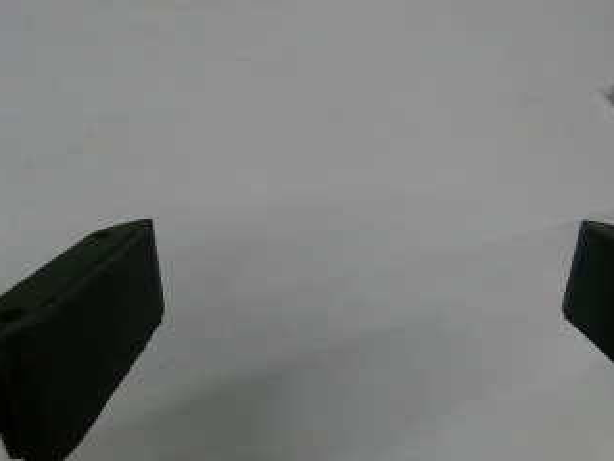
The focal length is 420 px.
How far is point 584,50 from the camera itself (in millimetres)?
286

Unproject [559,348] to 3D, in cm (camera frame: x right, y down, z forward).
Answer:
(10.3, 4.8, 16.2)

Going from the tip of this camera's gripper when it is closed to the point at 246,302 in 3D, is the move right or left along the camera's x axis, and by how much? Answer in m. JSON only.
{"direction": "left", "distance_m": 0.040}

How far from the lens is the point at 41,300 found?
0.064 meters

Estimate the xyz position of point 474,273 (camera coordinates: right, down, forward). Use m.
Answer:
(0.072, 0.019, 0.174)

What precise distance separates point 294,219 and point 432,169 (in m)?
0.076

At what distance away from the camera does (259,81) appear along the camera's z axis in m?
0.209

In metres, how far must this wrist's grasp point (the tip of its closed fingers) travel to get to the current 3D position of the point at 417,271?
0.066

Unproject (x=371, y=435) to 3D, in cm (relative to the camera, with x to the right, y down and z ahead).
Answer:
(2.2, 6.8, 13.7)

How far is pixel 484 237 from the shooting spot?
0.184m

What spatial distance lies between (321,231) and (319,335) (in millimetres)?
43

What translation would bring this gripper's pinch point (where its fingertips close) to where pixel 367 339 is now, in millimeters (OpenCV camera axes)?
(5, 34, 41)

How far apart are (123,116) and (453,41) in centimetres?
20.1

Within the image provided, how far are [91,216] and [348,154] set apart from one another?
11.1 cm

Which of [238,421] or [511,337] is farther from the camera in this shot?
[511,337]

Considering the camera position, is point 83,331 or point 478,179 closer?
point 83,331

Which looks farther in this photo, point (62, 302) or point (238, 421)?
point (238, 421)

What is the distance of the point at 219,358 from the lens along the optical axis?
143mm

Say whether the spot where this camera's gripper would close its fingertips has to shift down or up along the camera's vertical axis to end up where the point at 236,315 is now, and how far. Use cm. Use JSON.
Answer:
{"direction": "down", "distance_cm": 2.4}

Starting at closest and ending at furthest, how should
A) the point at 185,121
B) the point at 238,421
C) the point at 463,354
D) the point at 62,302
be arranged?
the point at 62,302, the point at 238,421, the point at 463,354, the point at 185,121

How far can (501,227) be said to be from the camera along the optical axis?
0.621ft

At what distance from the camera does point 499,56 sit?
10.20 inches

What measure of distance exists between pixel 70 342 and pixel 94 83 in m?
0.158

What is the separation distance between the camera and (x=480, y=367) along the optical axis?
153 mm

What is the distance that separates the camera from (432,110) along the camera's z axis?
0.222 metres

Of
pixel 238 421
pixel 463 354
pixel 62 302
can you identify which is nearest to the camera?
pixel 62 302
